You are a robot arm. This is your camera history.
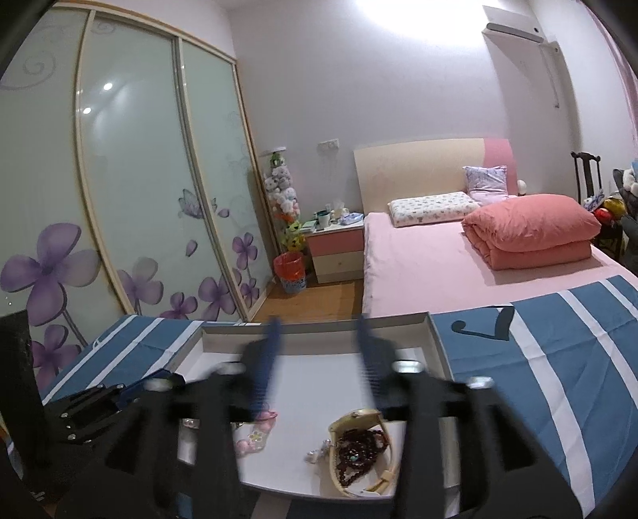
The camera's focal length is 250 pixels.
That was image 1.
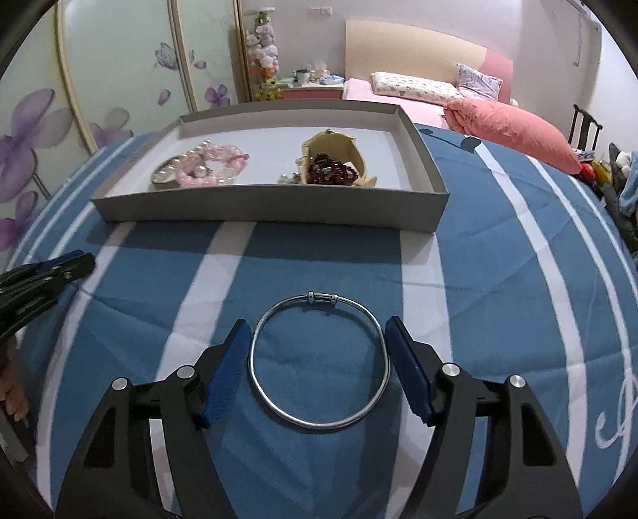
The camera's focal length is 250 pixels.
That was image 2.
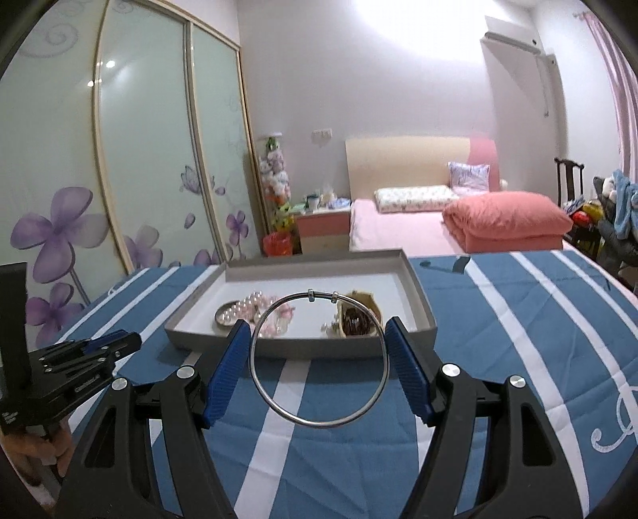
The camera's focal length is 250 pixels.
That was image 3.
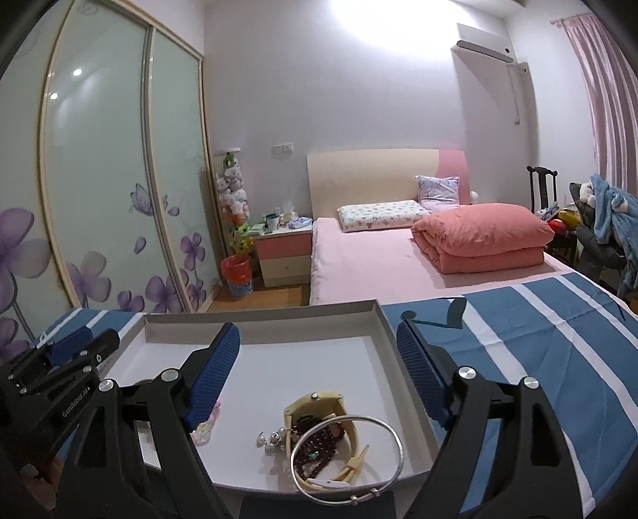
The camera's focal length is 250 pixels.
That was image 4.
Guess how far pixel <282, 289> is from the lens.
Seen from the camera, pixel <282, 289> lies at a depth of 1.95 m.

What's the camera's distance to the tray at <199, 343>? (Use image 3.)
The distance from the camera to the tray at <199, 343> is 0.26 m.

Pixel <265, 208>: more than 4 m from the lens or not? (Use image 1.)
No

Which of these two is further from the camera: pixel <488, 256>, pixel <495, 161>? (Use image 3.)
Looking at pixel <488, 256> and pixel <495, 161>, the one further back is pixel <495, 161>.

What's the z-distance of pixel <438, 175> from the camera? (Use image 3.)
The camera is separated from pixel <438, 175> by 1.92 m.

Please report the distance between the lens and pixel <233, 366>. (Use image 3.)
Seen from the camera, pixel <233, 366> lies at a depth of 0.09 m.

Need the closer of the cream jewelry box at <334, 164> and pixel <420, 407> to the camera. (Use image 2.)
Between the cream jewelry box at <334, 164> and pixel <420, 407>, the lens is nearest to pixel <420, 407>.

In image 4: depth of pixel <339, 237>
The camera's distance to pixel <339, 237> comes out to 1.59 m.

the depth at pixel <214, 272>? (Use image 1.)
The range from the camera to pixel <214, 272> is 1.48 m.

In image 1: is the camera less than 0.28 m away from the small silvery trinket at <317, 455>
Yes

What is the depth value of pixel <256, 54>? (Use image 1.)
Relative to the camera, pixel <256, 54> sits at a depth of 1.69 m.

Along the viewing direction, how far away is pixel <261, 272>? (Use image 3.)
The camera's distance to pixel <261, 272> comes out to 0.44 m.

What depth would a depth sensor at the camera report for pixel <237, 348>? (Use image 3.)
Along the camera's viewing axis, pixel <237, 348> is 0.10 m out.

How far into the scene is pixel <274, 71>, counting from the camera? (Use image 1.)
As far as I can tell, pixel <274, 71> is 1.75 m from the camera.

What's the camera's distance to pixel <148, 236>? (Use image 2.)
Pixel <148, 236> sits 0.17 m from the camera.

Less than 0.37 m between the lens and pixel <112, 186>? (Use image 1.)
No

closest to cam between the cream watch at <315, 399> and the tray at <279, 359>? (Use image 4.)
The cream watch at <315, 399> and the tray at <279, 359> differ in depth, and the closer of them is the cream watch.

